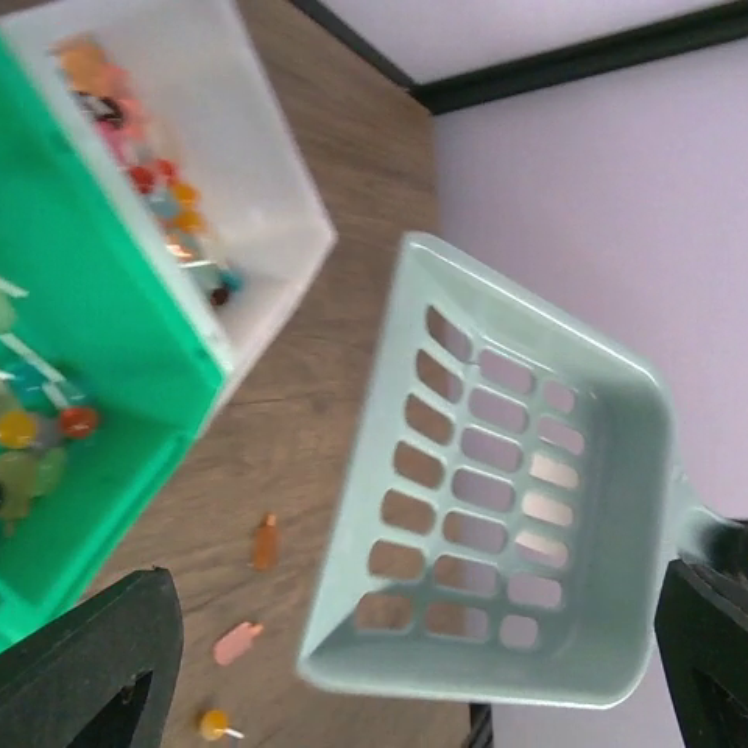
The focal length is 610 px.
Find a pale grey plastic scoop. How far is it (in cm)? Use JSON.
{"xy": [550, 507], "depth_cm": 16.5}
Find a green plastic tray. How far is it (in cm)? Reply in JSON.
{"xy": [16, 187], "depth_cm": 20.9}
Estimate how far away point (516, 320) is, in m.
0.146
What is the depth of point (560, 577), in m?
0.155
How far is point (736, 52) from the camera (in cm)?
59.8
